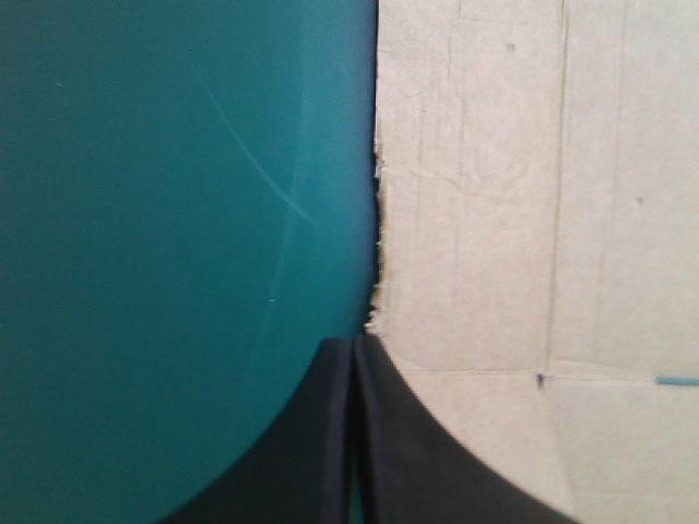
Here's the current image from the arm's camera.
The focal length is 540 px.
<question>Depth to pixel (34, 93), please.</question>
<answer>about 0.296 m</answer>
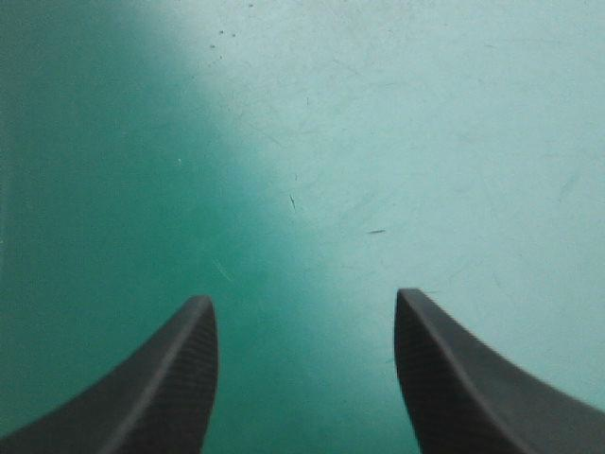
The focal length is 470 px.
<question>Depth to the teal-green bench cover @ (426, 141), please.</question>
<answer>about 0.258 m</answer>
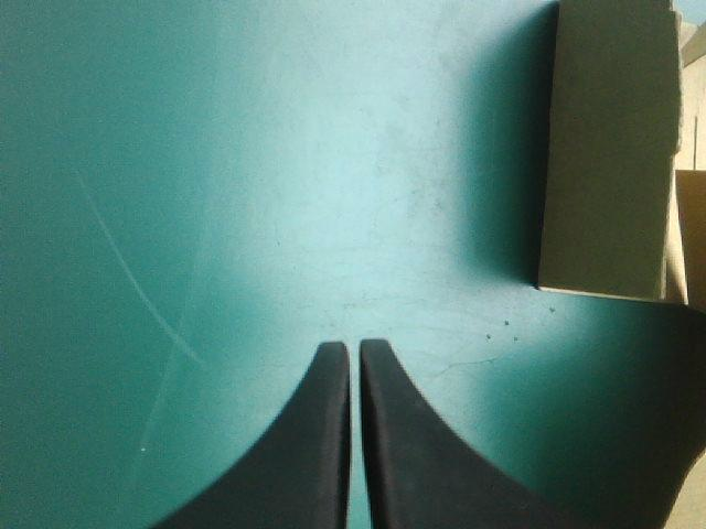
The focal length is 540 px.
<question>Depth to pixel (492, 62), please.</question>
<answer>about 0.318 m</answer>
